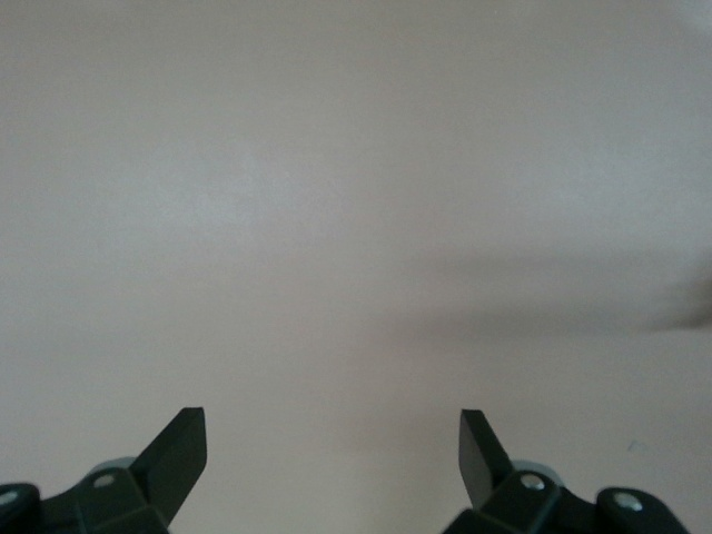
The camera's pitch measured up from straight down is 6 deg.
